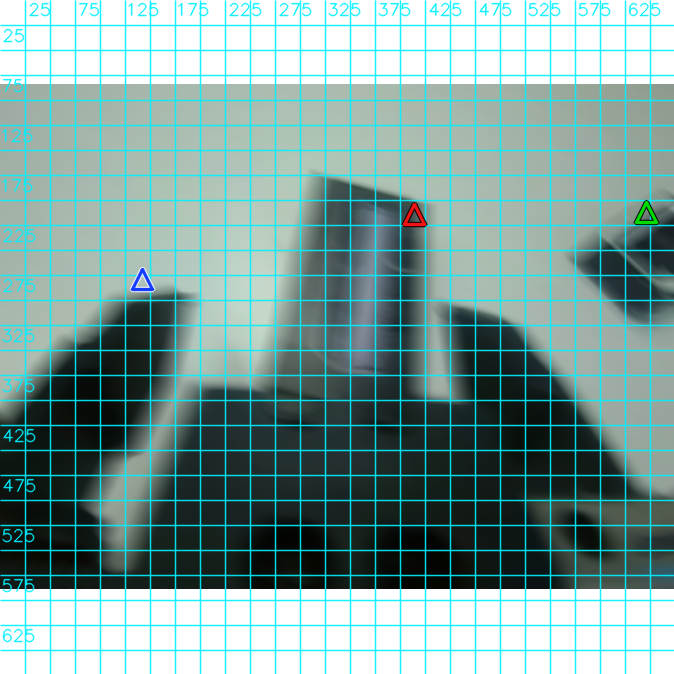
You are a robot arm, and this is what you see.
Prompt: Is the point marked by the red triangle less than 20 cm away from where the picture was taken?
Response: Yes

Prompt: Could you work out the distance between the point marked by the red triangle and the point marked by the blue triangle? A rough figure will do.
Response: 13 cm

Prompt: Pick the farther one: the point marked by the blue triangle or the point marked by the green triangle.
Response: The point marked by the green triangle

